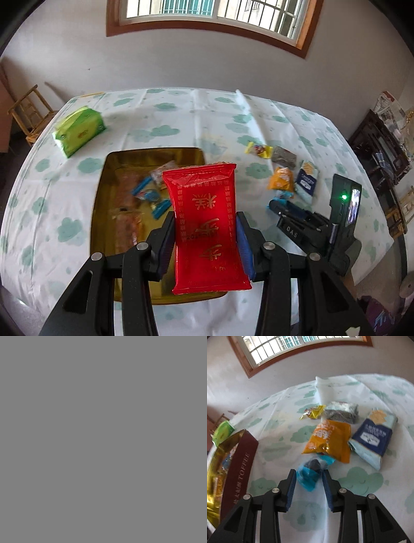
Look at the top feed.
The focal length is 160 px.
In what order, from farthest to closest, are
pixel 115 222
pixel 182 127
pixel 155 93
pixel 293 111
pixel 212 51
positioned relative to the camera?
1. pixel 212 51
2. pixel 293 111
3. pixel 155 93
4. pixel 182 127
5. pixel 115 222

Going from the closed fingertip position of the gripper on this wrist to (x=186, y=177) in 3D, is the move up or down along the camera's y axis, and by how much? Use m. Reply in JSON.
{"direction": "up", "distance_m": 0.034}

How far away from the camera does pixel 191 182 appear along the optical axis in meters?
0.121

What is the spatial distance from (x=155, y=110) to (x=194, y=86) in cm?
86.2

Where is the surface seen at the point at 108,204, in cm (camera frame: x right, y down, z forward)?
(-16.7, 4.9, 23.0)

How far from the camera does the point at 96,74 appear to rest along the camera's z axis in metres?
0.851

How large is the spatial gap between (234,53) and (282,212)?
1.165 metres

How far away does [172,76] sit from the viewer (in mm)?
1023

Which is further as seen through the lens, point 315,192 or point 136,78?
point 136,78

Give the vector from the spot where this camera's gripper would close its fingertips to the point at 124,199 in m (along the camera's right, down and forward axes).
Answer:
(-0.131, 0.004, 0.098)

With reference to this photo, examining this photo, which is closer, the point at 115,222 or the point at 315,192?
the point at 115,222

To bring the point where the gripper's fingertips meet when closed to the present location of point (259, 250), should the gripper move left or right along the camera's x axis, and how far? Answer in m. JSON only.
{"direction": "right", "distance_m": 0.026}

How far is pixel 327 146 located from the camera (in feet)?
1.516

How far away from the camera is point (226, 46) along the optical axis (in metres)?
0.850

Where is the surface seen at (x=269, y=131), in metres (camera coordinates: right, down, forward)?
(0.185, -0.129, 0.431)

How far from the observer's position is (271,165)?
0.344m

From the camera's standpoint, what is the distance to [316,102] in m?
1.208

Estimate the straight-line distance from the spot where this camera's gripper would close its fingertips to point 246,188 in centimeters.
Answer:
18.8

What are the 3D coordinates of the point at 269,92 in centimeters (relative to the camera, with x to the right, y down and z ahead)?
(54.4, -72.1, 116.7)

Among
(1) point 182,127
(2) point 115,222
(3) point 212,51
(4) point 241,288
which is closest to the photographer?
(4) point 241,288

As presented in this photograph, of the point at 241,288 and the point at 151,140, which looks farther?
the point at 151,140

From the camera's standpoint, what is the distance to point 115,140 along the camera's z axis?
1.079ft

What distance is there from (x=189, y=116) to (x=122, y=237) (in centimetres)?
34.1

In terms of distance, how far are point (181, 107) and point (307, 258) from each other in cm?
46.9

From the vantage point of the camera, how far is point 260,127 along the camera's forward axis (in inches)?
16.34

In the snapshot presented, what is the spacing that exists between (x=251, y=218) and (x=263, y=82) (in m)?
1.246

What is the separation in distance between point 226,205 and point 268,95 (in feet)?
4.596
